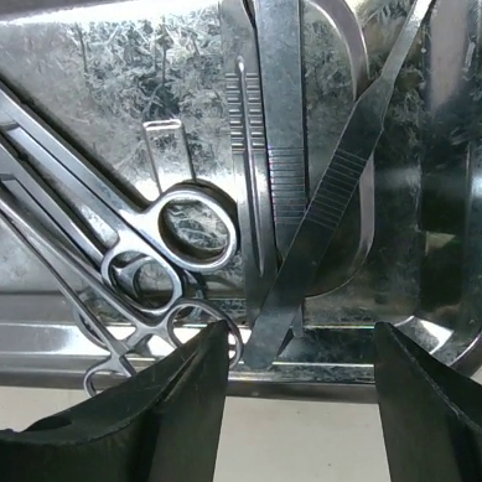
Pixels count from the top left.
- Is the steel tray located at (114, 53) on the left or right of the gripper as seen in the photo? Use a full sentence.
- Aligning the TCP with the steel tray located at (114, 53) requires a shift to the left.
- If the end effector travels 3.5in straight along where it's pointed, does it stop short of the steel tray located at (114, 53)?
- nope
